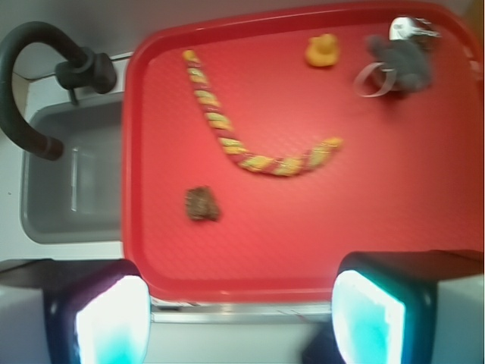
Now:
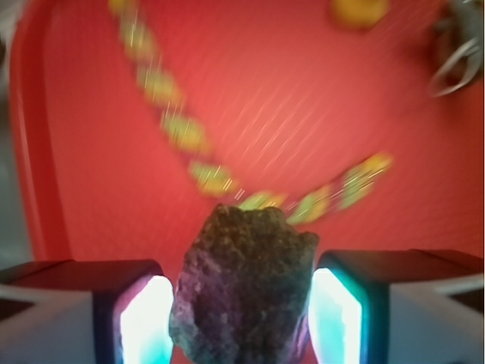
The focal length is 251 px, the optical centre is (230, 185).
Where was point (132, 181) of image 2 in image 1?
[188, 152]
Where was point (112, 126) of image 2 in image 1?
[180, 121]
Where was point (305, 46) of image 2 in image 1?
[289, 78]
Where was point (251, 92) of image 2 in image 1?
[258, 104]
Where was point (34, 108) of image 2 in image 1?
[137, 110]
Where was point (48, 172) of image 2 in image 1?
[141, 145]
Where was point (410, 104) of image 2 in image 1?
[355, 108]
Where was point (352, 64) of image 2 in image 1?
[318, 87]
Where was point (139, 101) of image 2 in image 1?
[195, 109]
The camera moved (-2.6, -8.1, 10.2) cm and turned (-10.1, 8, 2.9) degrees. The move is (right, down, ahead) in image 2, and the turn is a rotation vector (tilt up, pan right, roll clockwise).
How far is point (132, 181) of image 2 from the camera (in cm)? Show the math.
Same point in image 1: (188, 152)
Lens distortion: small
Corrected for the turn = (188, 152) rotated by (10.1, -8, -2.9) degrees = (145, 107)
Disparity in y = 107 - 181 = -74 px
Pixels from centre = 107 - 185 = -78 px
Depth = (focal length * move down - pixels from centre * move ahead) / disparity = (251 * (-8.1) - (-78) * 10.2) / (-74) = (-2033.1 - (-795.6)) / (-74) = -1237.5 / (-74) = 16.7 cm
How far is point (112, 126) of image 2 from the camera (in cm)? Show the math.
Same point in image 1: (180, 121)
Lens distortion: small
Corrected for the turn = (180, 121) rotated by (10.1, -8, -2.9) degrees = (133, 71)
Disparity in y = 71 - 126 = -55 px
Pixels from centre = 71 - 185 = -114 px
Depth = (focal length * move down - pixels from centre * move ahead) / disparity = (251 * (-8.1) - (-114) * 10.2) / (-55) = (-2033.1 - (-1162.8)) / (-55) = -870.3 / (-55) = 15.8 cm
